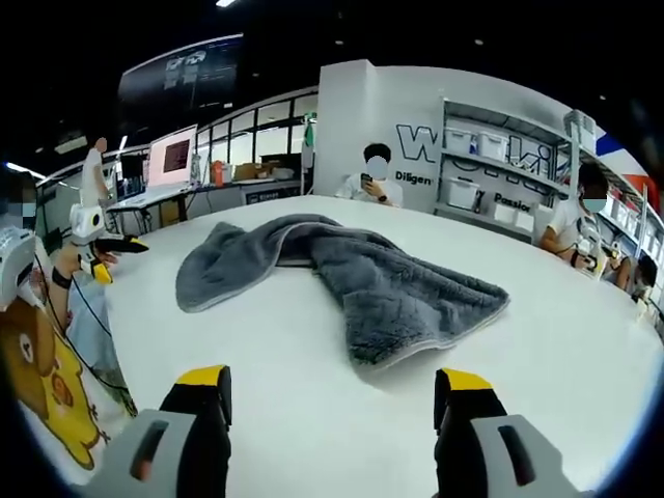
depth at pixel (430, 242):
0.6 metres
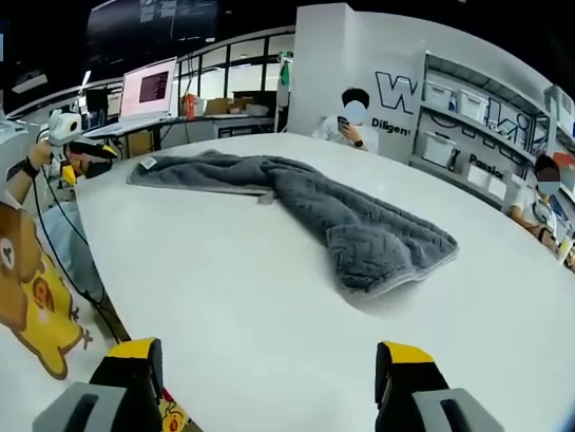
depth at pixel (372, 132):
1.7 metres
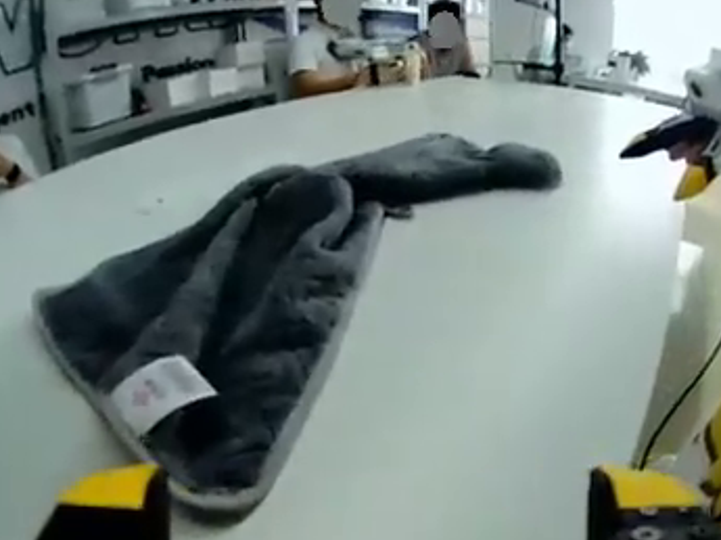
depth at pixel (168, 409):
0.2 metres
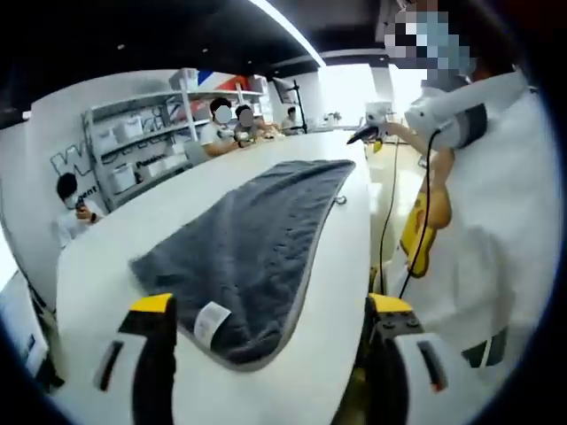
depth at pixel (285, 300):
0.2 metres
